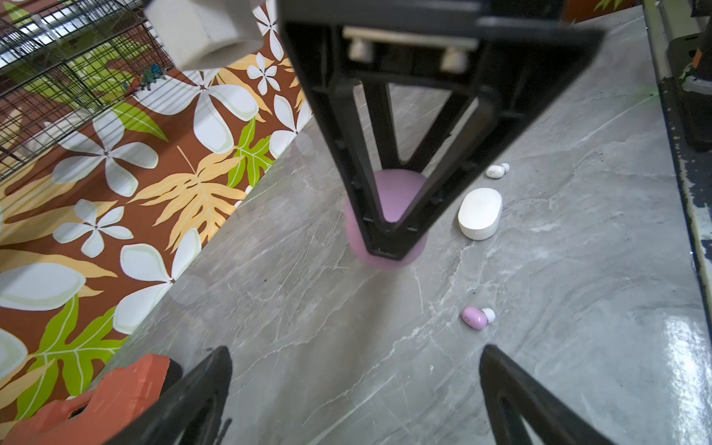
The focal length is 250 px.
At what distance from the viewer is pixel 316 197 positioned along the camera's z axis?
0.489 metres

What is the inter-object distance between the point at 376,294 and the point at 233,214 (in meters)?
0.452

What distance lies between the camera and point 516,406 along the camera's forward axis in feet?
0.247

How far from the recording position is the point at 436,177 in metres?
0.075

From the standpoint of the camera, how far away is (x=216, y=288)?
449mm

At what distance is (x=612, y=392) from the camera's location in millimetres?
174

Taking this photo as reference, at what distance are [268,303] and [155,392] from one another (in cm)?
15.9

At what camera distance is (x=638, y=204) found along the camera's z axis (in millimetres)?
238

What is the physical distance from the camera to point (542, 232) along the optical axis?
0.260 m

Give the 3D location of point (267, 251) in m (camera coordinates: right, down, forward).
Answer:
(-0.157, 0.054, 0.451)

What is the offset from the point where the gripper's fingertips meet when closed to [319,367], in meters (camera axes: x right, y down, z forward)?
(-0.037, 0.102, 0.182)

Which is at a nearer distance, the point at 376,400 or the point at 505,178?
the point at 376,400

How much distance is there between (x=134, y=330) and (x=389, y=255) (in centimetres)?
65.5

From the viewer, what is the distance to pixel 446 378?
220mm

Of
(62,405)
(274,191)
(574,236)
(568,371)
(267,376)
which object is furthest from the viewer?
(274,191)

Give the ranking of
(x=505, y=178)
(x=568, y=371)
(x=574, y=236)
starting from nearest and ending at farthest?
(x=568, y=371) → (x=574, y=236) → (x=505, y=178)

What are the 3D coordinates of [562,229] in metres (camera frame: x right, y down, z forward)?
(0.212, 0.009, 0.254)

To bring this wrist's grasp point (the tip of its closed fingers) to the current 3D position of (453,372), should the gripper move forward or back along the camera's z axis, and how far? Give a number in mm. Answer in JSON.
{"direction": "forward", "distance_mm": 126}

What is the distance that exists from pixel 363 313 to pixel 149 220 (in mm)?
500

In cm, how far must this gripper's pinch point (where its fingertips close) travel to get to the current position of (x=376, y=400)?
17.6

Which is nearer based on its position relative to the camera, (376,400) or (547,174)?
(376,400)

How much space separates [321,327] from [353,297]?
0.169ft

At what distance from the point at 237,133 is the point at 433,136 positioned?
638mm

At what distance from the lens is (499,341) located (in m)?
0.220

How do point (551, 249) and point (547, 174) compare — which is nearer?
point (551, 249)

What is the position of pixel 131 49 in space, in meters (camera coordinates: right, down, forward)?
(-0.413, -0.296, 0.463)

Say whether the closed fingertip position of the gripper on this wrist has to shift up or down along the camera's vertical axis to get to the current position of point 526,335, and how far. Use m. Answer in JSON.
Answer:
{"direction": "down", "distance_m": 0.042}
